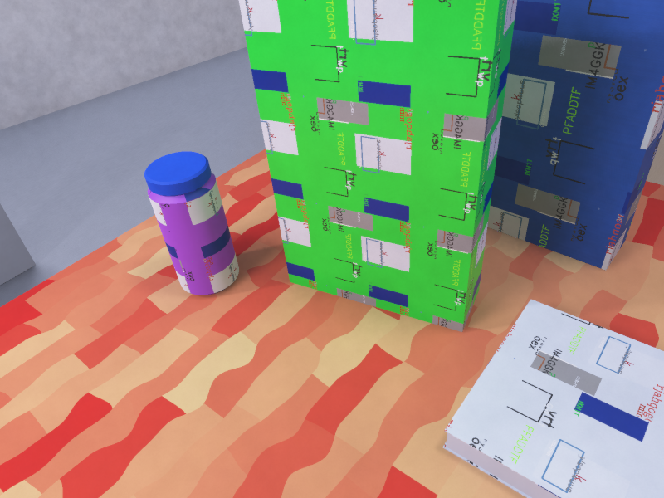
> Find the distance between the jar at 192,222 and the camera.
47.3 centimetres.
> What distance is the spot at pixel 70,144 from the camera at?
237.1 centimetres.
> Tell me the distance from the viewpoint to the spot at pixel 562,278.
51.2 centimetres.
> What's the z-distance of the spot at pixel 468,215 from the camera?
39.0 centimetres.
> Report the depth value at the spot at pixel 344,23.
34.4 centimetres.
